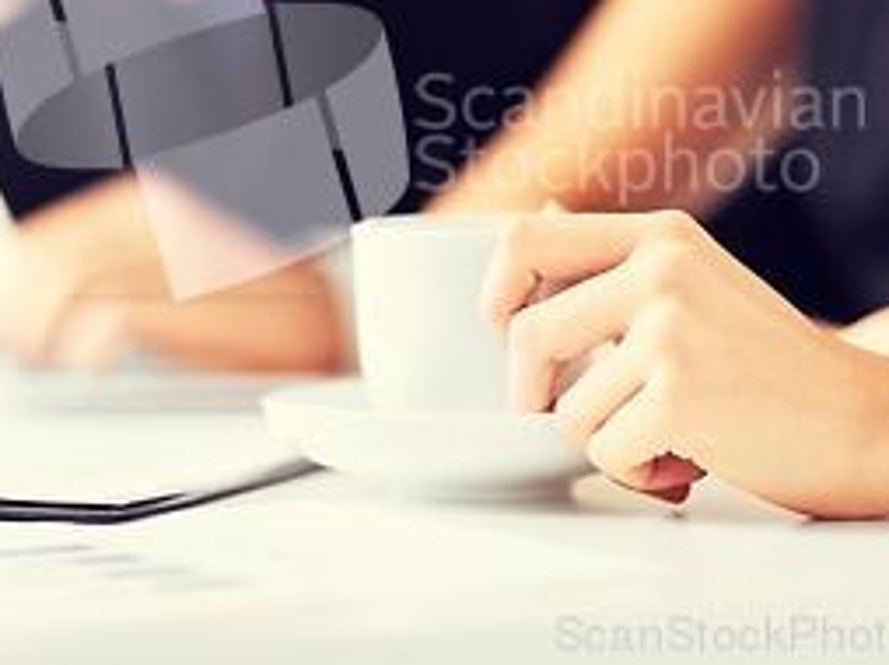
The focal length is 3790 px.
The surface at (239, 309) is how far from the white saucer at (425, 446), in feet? 2
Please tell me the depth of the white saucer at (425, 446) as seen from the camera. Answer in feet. 4
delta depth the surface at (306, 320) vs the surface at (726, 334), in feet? 2
